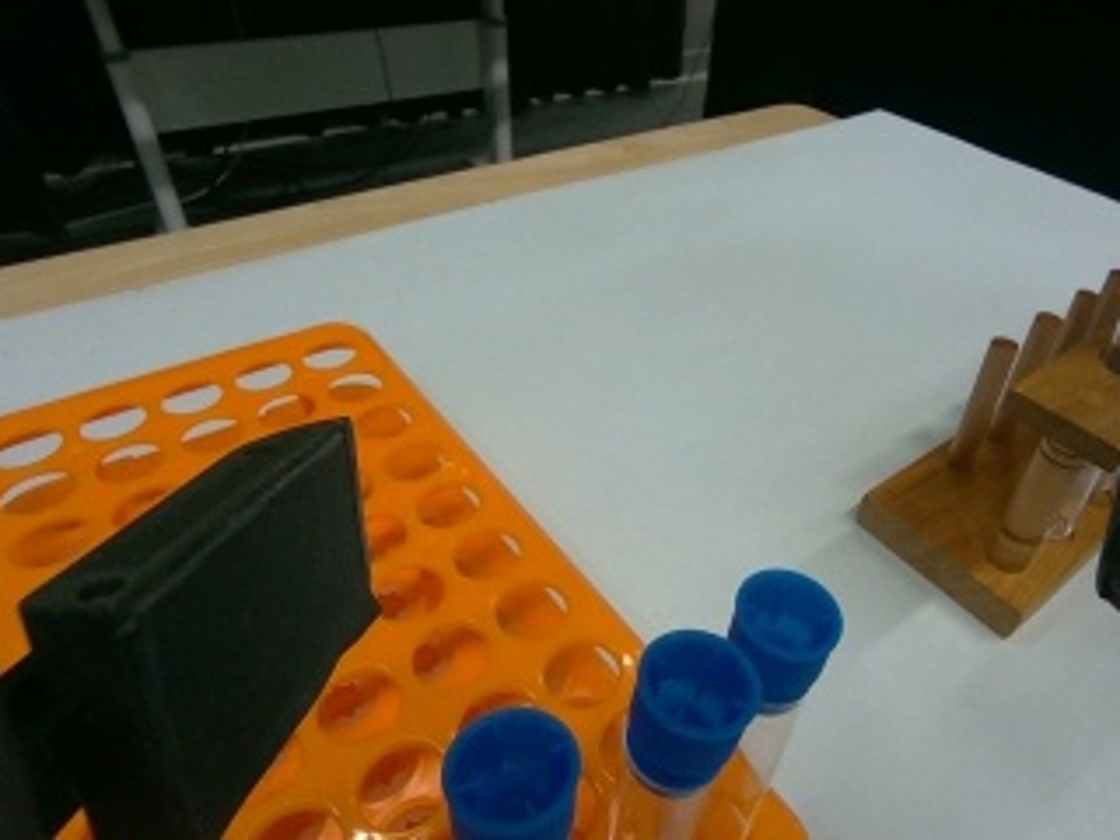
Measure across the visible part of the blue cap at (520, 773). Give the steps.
True size ≈ 1.6 cm
Endpoints: (442, 773), (579, 773)
Apparent size = 579 - 442 = 137 px
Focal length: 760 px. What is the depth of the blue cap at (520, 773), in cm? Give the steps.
Depth = focal length · true size / apparent size = 760 · 1.6 / 137 = 8.9 cm
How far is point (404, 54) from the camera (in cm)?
168.9
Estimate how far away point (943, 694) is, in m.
0.24
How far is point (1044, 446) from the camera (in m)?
0.23
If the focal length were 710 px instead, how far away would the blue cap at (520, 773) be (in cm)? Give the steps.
Depth = focal length · true size / apparent size = 710 · 1.6 / 137 = 8.3 cm
